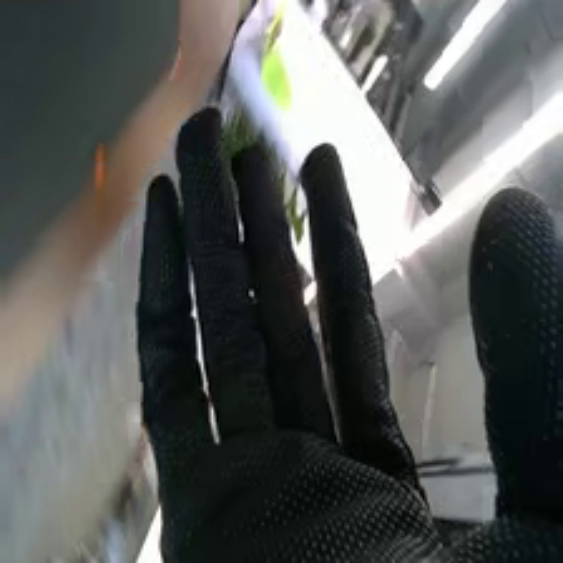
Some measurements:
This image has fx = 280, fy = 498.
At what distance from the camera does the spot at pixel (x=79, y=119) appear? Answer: Depth: 12.0 inches.
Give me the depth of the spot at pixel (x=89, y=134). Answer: Maybe 12.8 inches.
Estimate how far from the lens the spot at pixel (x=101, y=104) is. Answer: Looks like 12.8 inches.
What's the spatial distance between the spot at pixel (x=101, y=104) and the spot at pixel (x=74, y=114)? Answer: Straight line: 1.4 inches.
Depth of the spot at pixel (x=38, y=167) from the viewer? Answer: 10.9 inches, roughly.
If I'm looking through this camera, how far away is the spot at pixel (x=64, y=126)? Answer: Somewhere near 11.4 inches.
